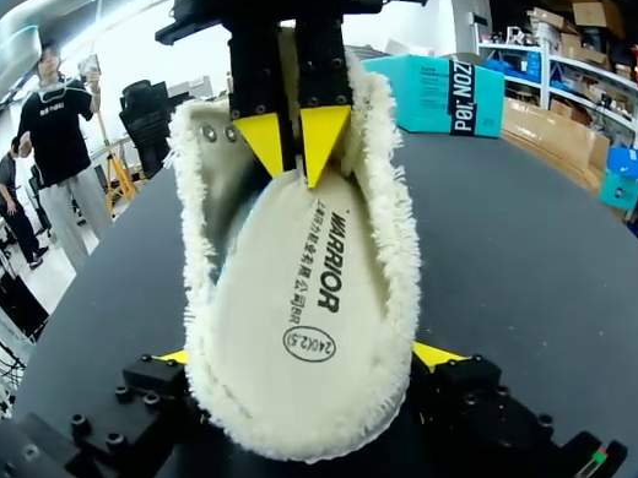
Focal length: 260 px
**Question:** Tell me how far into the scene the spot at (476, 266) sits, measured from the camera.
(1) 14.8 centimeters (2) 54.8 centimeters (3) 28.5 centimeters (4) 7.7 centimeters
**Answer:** 1

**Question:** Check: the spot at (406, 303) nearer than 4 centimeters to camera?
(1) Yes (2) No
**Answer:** 2

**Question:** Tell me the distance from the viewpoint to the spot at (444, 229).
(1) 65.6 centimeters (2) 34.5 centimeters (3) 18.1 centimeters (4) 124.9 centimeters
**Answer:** 3

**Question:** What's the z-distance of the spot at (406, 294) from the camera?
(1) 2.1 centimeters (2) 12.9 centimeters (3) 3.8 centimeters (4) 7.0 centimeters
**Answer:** 4

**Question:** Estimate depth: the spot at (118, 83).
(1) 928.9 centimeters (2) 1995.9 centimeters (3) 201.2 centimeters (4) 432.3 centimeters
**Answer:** 3

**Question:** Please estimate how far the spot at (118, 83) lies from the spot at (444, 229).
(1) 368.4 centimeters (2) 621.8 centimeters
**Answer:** 1

